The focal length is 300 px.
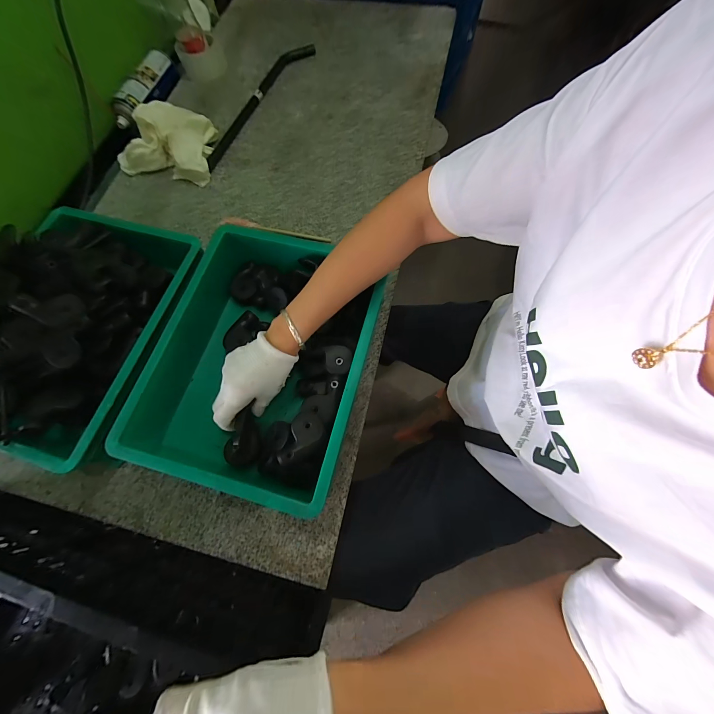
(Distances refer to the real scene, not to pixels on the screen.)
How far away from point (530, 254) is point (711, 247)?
14.0 centimetres

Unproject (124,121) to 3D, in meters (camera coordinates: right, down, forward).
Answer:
(-0.488, -0.493, 0.630)

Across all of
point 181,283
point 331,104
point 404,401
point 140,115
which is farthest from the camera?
point 404,401

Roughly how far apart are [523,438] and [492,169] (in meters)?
0.281

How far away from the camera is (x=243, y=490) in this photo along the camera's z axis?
0.326 metres

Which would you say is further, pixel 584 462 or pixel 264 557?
pixel 264 557

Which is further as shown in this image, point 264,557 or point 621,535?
point 264,557

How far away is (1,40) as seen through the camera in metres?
0.463

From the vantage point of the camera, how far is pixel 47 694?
439 mm

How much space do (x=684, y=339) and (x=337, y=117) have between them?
697 millimetres

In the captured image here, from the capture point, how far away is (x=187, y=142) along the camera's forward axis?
563 millimetres

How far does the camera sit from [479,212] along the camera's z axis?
28.7 centimetres

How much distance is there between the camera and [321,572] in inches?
14.34

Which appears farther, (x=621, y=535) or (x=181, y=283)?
(x=181, y=283)

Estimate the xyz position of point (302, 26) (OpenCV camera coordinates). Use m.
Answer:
(-0.128, -0.774, 0.703)

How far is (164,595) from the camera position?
1.015 feet

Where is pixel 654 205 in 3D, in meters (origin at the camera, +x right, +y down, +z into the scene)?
(0.192, -0.098, 0.194)

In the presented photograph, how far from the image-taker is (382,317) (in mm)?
479

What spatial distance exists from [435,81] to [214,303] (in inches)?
25.89

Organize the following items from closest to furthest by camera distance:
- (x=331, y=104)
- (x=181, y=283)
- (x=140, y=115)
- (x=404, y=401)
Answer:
(x=181, y=283) < (x=140, y=115) < (x=331, y=104) < (x=404, y=401)

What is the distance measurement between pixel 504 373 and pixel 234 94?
2.685 ft

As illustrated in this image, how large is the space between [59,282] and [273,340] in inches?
11.43

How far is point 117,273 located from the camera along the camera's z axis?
0.426 meters
